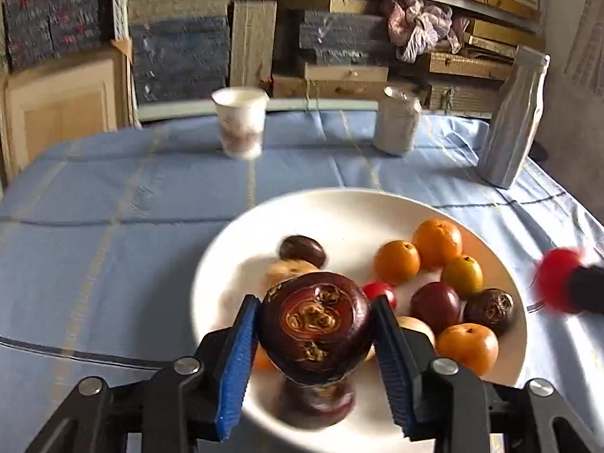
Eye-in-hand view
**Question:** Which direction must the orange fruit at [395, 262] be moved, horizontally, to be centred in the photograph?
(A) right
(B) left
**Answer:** B

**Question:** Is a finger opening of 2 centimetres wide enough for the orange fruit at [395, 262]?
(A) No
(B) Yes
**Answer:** A

